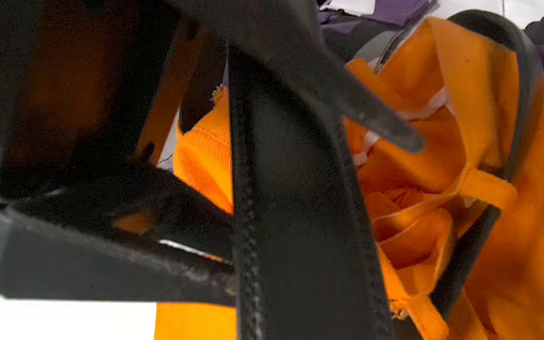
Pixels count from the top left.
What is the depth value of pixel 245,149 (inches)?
3.9 inches

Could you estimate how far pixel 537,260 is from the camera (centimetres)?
16.2 centimetres

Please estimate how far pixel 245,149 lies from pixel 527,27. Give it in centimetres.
24.3 centimetres

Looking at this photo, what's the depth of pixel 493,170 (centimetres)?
16.2 centimetres

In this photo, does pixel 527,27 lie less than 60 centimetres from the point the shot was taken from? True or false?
true

